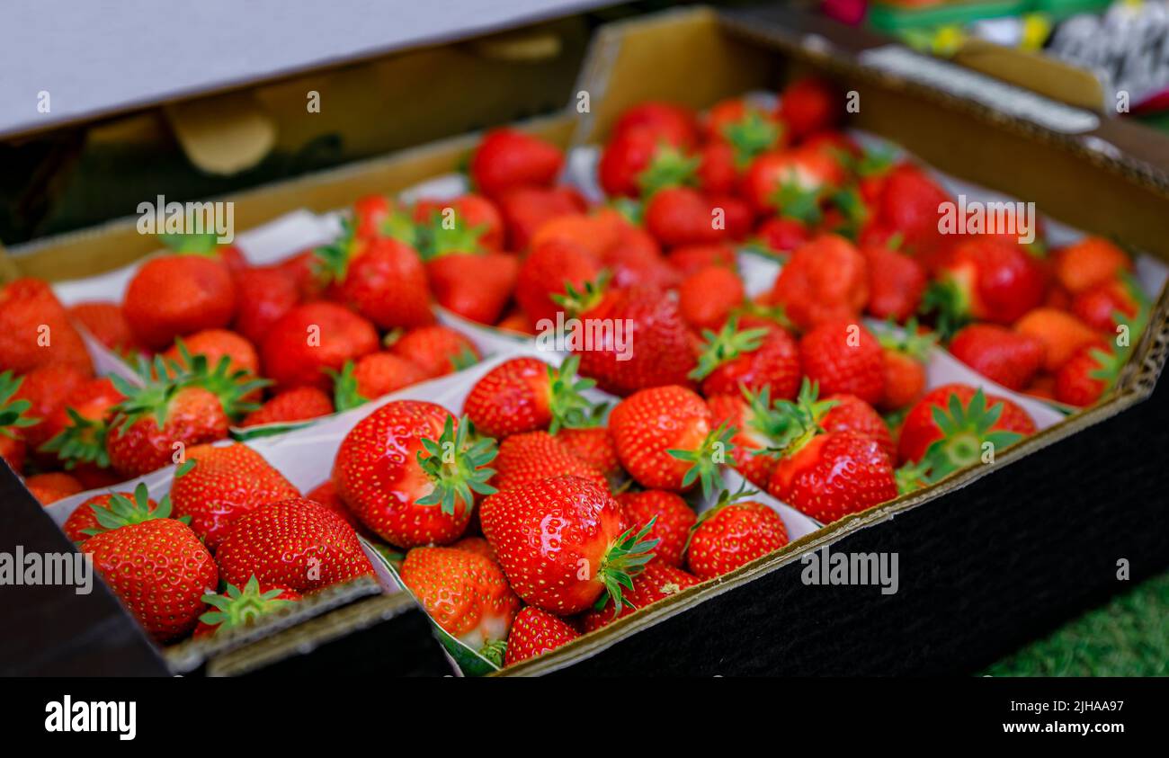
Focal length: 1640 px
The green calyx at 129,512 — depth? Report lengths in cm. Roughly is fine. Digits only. 46
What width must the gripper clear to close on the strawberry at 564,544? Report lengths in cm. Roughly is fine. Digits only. 4
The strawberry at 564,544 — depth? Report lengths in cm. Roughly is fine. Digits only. 44
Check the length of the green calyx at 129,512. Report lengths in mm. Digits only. 25
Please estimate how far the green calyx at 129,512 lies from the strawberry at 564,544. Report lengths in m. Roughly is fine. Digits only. 0.12
